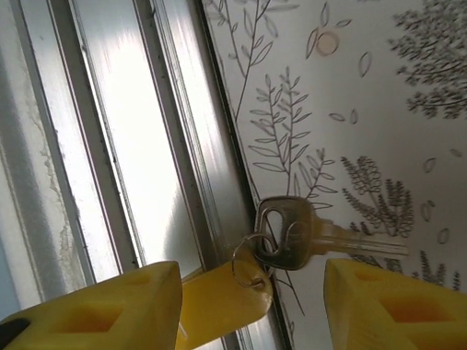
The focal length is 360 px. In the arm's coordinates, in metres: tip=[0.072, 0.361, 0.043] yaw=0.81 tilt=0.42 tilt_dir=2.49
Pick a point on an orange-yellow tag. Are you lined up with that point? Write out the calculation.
Orange-yellow tag: at (214, 307)
Spot straight below the gripper: (256, 242)
Offset right in the image ≈ -0.014 m
Offset up in the image ≈ -0.022 m
Image right, in the arm's axes = (cos(yaw), sin(yaw)) = (cos(0.81), sin(0.81)) = (0.689, 0.724)
Image up, in the arm's axes = (-sin(yaw), cos(yaw)) = (-0.724, 0.689)
Move = offset right × image right + offset up × image up = -0.014 × (0.689, 0.724) + (-0.022) × (-0.724, 0.689) = (0.006, -0.025) m
New position = tip + move = (0.072, 0.361) + (0.006, -0.025) = (0.078, 0.336) m
Length of the move = √(0.006² + (-0.025)²) = 0.026 m
Lined up (within 0.02 m)? 0.026 ≥ 0.02, so no
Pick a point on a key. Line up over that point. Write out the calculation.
Key: at (291, 233)
Spot straight below the gripper: (256, 242)
Offset right in the image ≈ 0.013 m
Offset up in the image ≈ 0.003 m
Image right, in the arm's axes = (cos(yaw), sin(yaw)) = (cos(0.81), sin(0.81)) = (0.689, 0.724)
Image up, in the arm's axes = (-sin(yaw), cos(yaw)) = (-0.724, 0.689)
Move = offset right × image right + offset up × image up = 0.013 × (0.689, 0.724) + 0.003 × (-0.724, 0.689) = (0.007, 0.011) m
New position = tip + move = (0.072, 0.361) + (0.007, 0.011) = (0.079, 0.372) m
Length of the move = √(0.007² + 0.011²) = 0.013 m
Already lined up (within 0.02 m)? 0.013 < 0.02, so yes
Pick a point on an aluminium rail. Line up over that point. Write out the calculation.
Aluminium rail: at (145, 150)
Spot straight below the gripper: (256, 242)
Offset right in the image ≈ -0.037 m
Offset up in the image ≈ 0.032 m
Image right, in the arm's axes = (cos(yaw), sin(yaw)) = (cos(0.81), sin(0.81)) = (0.689, 0.724)
Image up, in the arm's axes = (-sin(yaw), cos(yaw)) = (-0.724, 0.689)
Move = offset right × image right + offset up × image up = -0.037 × (0.689, 0.724) + 0.032 × (-0.724, 0.689) = (-0.049, -0.005) m
New position = tip + move = (0.072, 0.361) + (-0.049, -0.005) = (0.023, 0.356) m
Length of the move = √((-0.049)² + (-0.005)²) = 0.049 m
Already lined up (within 0.02 m)? 0.049 ≥ 0.02, so no
